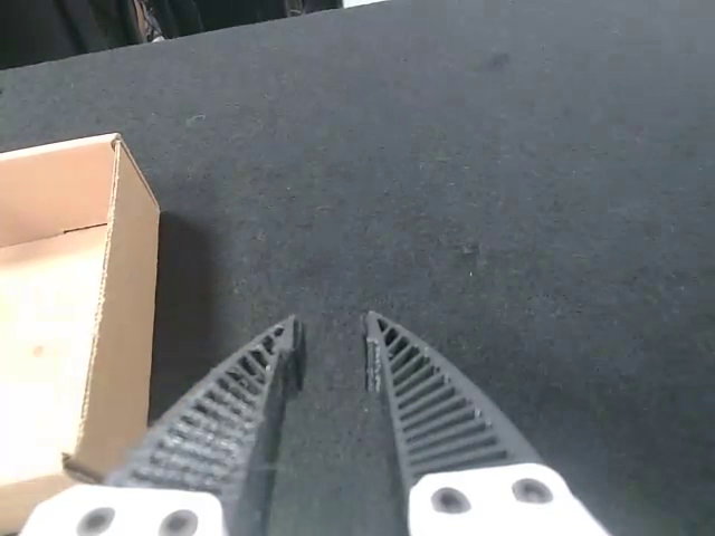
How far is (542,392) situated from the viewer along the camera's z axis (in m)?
0.20

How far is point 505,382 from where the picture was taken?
8.05 inches

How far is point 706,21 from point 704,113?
0.10m

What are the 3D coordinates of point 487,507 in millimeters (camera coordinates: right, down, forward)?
(21, 37, 78)

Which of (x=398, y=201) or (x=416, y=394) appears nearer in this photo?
(x=416, y=394)

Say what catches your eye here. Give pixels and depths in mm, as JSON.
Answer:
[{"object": "box", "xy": [67, 336], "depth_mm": 239}]

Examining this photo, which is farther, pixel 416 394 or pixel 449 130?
pixel 449 130

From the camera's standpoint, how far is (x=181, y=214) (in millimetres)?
279

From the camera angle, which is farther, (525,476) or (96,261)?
(96,261)

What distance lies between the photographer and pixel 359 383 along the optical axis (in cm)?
21.0

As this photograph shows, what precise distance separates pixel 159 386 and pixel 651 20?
0.38 metres

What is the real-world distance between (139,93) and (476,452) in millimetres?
346

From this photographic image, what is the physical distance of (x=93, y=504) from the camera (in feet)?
0.26

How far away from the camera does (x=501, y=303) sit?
8.87 inches

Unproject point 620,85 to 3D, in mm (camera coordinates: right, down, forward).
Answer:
(160, -106, 304)

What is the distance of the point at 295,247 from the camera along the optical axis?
256mm

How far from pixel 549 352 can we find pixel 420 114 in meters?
0.16

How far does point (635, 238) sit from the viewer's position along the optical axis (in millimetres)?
239
